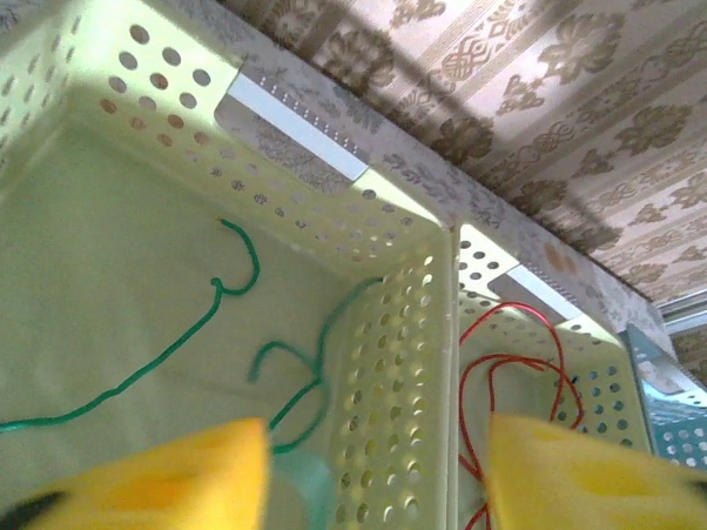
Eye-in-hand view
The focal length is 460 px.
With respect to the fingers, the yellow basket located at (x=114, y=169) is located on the left.
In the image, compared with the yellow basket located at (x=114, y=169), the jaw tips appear lower.
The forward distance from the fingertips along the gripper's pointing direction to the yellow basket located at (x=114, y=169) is 16.7 cm.
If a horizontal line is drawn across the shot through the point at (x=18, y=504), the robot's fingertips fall above it.
